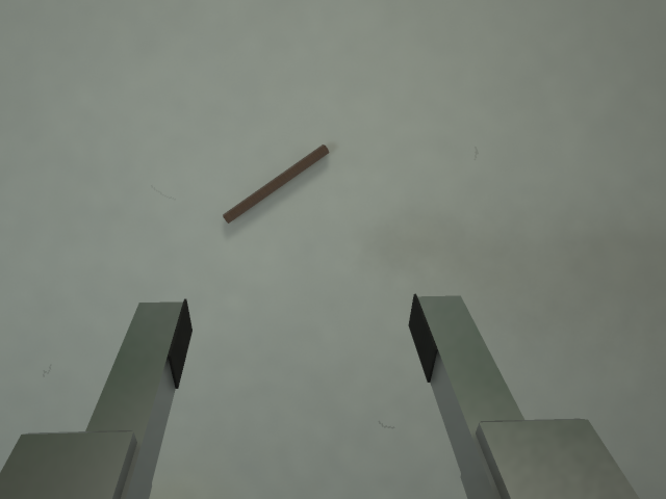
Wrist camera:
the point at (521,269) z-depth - 8.1 in
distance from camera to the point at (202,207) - 7.8 in
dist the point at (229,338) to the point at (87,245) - 3.0 in
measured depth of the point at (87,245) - 7.7 in
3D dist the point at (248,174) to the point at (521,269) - 5.1 in
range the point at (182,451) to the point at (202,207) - 4.3 in
